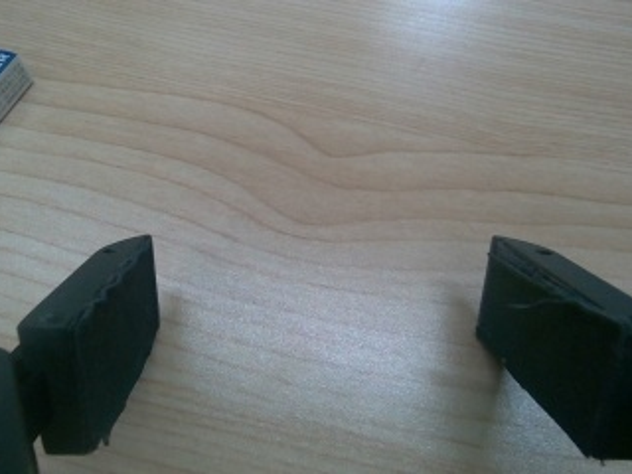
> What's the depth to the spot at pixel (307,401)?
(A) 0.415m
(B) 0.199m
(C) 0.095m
C
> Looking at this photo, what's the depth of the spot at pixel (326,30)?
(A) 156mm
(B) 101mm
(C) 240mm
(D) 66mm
A
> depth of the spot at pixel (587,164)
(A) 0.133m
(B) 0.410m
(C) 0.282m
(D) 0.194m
A
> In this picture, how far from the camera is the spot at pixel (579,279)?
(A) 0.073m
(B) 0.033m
A
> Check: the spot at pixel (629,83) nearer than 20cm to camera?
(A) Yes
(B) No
A
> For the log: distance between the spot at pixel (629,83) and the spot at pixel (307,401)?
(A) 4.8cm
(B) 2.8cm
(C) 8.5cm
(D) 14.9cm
D
